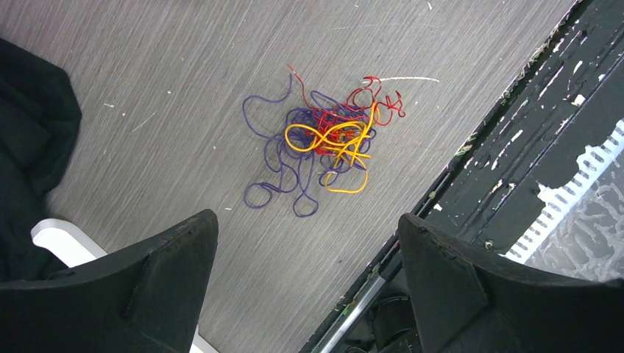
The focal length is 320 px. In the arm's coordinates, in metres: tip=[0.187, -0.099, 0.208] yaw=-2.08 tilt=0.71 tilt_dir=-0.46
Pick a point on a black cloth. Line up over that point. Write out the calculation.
Black cloth: at (40, 109)
Where the gripper would land: (315, 165)
Offset right in the picture ≈ -0.269 m
Offset up in the picture ≈ 0.056 m
Picture right, in the arm's axes = (cos(yaw), sin(yaw)) = (cos(-2.08), sin(-2.08)) = (-0.487, -0.873)
Picture up, in the arm's axes = (-sin(yaw), cos(yaw)) = (0.873, -0.487)
Move = offset right × picture right + offset up × picture up = -0.269 × (-0.487, -0.873) + 0.056 × (0.873, -0.487) = (0.180, 0.208) m
Goal = tip + move = (0.187, -0.099) + (0.180, 0.208) = (0.367, 0.109) m
Length of the move = √(0.180² + 0.208²) = 0.275 m
Lined up before the move (within 0.02 m)? 0.275 ≥ 0.02, so no
